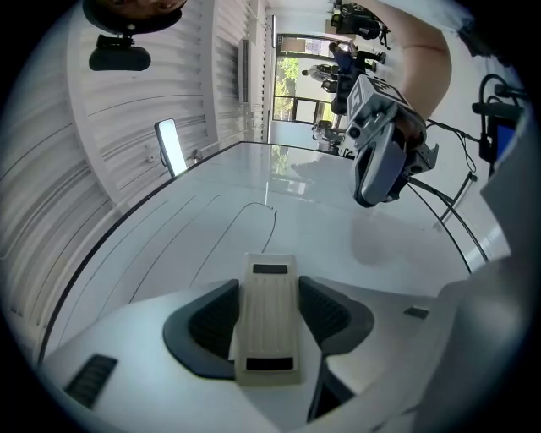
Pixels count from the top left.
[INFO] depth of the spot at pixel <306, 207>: 26.1 cm
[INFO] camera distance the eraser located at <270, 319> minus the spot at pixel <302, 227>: -13.4 cm
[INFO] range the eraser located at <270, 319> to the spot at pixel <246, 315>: 2.0 cm
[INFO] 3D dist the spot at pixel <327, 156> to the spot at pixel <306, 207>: 44.8 cm
